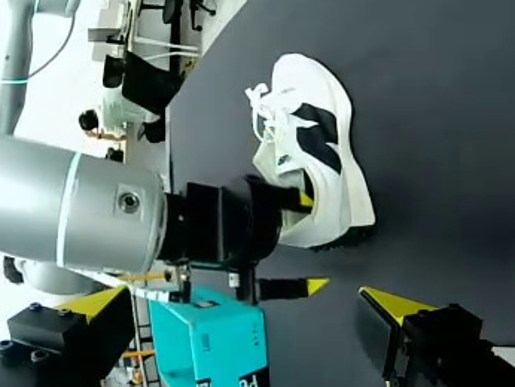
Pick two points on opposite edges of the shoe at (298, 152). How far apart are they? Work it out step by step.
Physical span ≈ 13.3 cm
Edge pixels: (253, 162), (351, 141)
Apparent span = sqrt((351 - 253)^2 + (162 - 141)^2) = 100 px
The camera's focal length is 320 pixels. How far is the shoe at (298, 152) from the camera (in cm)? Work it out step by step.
Depth = focal length * physical span / apparent span = 320 * 13.3 / 100 = 42.6 cm
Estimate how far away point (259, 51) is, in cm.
61.9
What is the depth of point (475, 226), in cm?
24.8
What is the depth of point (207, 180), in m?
0.856
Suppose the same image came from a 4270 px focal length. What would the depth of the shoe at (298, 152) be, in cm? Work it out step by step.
Depth = focal length * physical span / apparent span = 4270 * 13.3 / 100 = 567.9 cm
